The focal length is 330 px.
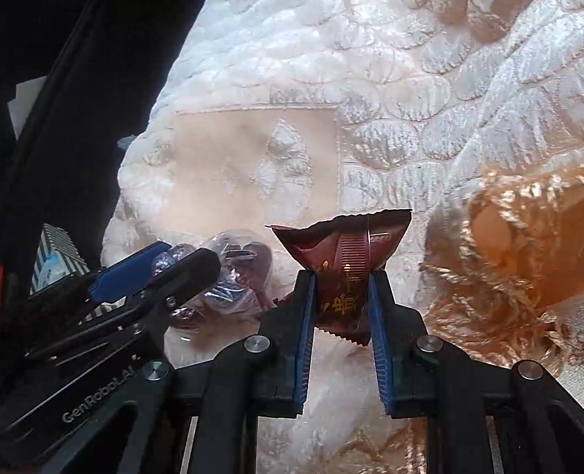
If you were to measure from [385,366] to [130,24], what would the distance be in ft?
1.898

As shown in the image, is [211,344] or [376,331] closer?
[376,331]

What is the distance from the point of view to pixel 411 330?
0.281 ft

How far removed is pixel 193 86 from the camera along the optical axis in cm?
24.3

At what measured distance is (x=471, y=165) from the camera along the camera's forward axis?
0.120 meters

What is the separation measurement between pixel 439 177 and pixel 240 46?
187mm

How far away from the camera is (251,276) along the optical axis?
17.4 cm

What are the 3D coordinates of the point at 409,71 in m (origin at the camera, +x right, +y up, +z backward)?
(0.071, 0.104, -0.180)

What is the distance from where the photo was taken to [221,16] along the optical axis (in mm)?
273

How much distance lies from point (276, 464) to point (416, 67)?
25.2 cm

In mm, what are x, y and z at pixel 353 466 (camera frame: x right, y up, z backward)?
(22, -98, -115)

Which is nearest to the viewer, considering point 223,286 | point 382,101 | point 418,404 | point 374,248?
point 418,404

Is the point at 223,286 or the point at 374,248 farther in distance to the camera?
the point at 223,286

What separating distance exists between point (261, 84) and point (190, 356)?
0.616 feet

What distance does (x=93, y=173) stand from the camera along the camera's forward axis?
44.9cm

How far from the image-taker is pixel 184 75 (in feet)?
0.862

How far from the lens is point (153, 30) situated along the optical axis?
0.460 metres

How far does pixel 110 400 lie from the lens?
0.205 feet

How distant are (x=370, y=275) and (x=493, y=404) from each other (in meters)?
0.062

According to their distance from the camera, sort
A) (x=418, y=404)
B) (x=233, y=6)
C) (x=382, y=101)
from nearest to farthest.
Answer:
1. (x=418, y=404)
2. (x=382, y=101)
3. (x=233, y=6)

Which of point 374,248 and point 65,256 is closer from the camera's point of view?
point 374,248

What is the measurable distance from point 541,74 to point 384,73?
0.124 metres

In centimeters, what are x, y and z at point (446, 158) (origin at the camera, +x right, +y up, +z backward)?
(8.4, 4.2, -16.4)
